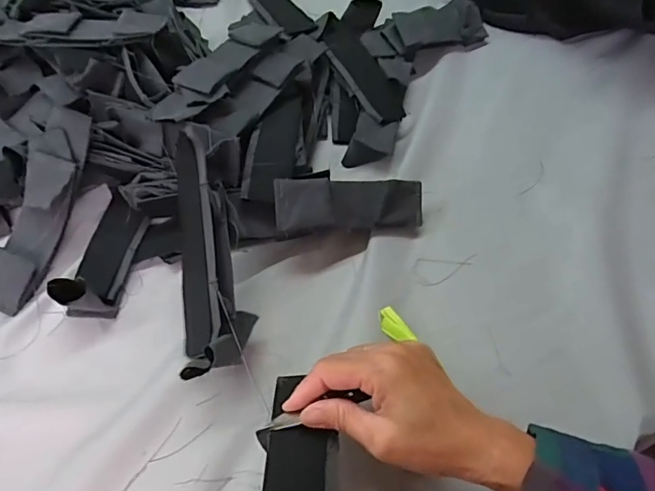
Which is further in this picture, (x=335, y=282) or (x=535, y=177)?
(x=535, y=177)

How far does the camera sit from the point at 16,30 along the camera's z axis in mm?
513

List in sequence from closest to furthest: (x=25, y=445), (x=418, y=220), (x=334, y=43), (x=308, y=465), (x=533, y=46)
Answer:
1. (x=308, y=465)
2. (x=25, y=445)
3. (x=418, y=220)
4. (x=334, y=43)
5. (x=533, y=46)

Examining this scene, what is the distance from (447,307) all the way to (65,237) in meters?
0.379

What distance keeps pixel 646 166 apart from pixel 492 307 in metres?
0.283

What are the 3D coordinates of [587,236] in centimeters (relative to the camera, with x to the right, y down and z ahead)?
(25.9, -0.9, 47.7)

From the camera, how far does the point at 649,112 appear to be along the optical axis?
581mm

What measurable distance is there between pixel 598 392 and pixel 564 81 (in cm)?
40.0

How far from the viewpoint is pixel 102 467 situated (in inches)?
14.58

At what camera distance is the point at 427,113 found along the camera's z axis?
56.1cm

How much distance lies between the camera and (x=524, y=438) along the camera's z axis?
0.298 metres

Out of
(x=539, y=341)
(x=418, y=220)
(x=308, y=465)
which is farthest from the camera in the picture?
(x=418, y=220)

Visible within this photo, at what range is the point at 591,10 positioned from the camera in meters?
0.578

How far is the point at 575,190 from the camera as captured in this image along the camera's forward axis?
50.9cm

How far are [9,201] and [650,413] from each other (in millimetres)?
617

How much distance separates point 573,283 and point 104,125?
475 mm

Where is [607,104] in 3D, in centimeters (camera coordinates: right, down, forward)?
(34.7, -17.5, 59.2)

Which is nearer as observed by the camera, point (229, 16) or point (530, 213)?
point (530, 213)

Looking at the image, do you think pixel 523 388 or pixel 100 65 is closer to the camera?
pixel 523 388

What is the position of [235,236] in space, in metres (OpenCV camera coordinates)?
(-0.075, -0.008, 0.394)

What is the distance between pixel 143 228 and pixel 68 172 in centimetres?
8.3

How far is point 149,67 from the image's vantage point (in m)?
0.514

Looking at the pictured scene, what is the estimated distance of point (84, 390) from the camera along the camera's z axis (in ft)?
1.321
